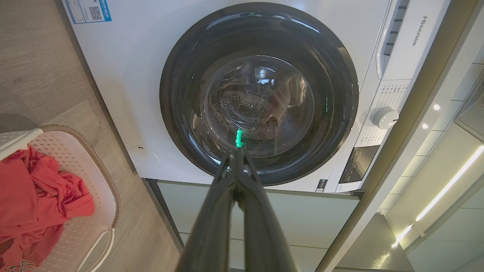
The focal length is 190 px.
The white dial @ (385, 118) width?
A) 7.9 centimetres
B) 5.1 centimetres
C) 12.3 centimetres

B

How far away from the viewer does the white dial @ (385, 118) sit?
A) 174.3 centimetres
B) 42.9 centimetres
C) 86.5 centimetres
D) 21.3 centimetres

B

